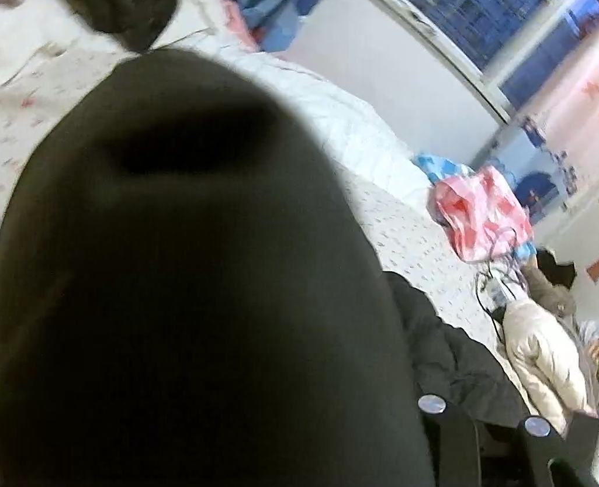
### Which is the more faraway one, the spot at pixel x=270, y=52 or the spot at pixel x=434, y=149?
spot at pixel x=434, y=149

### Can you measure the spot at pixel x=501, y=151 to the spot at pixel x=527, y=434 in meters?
1.46

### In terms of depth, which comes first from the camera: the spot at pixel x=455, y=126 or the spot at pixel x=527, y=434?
spot at pixel x=527, y=434

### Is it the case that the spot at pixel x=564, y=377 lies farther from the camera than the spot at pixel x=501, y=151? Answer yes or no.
no

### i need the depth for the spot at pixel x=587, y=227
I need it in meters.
1.38

